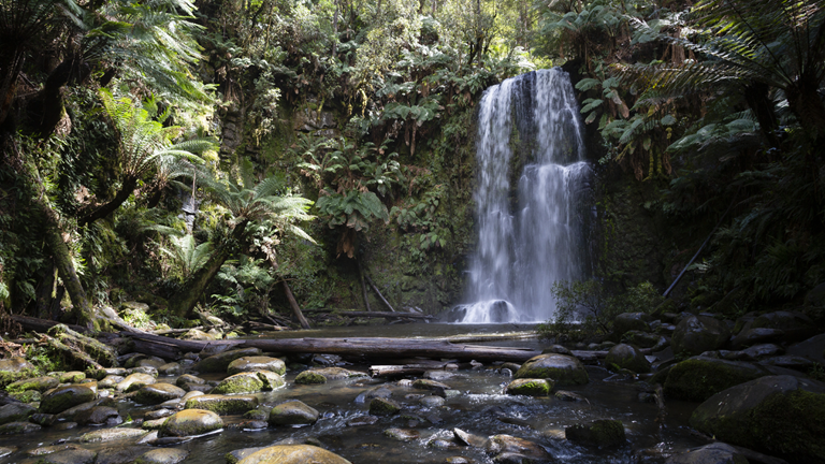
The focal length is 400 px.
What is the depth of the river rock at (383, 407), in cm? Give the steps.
Opposite edges: (369, 404), (401, 409)
True size: about 29.0 cm
Size in pixels = sqrt((401 - 369)^2 + (409 - 404)^2) = 32 px
Depth = focal length * true size / size in pixels = 400 * 29.0 / 32 = 362.5 cm
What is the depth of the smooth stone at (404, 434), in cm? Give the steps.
Opposite edges: (384, 433), (419, 435)
True size: about 26.9 cm
Size in pixels = sqrt((419 - 384)^2 + (435 - 433)^2) = 35 px
Depth = focal length * true size / size in pixels = 400 * 26.9 / 35 = 307.4 cm
